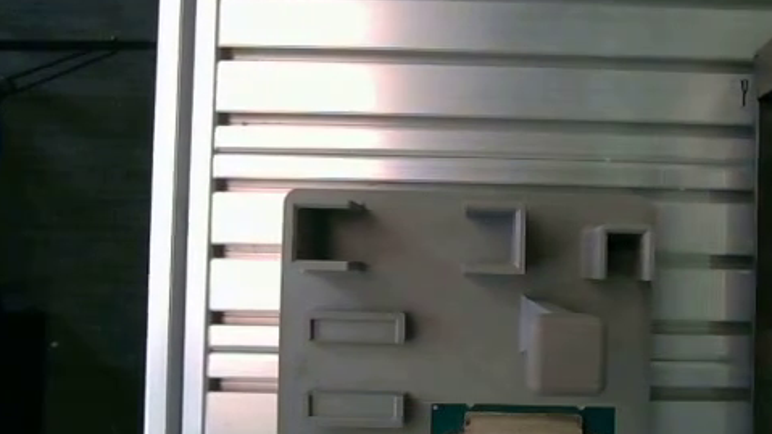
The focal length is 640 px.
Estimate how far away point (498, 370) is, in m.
0.376
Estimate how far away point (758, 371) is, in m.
0.368
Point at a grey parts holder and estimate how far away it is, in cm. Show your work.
Position in the image: (411, 333)
Edge pixels: (281, 364), (649, 370)
Apparent size = √((649 - 281)² + (370 - 364)²) = 368 px
Actual size ≈ 21.7 cm
Distance from the camera = focal length × actual size / apparent size = 640 × 21.7 / 368 = 37.7 cm
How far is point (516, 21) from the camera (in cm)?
39.0
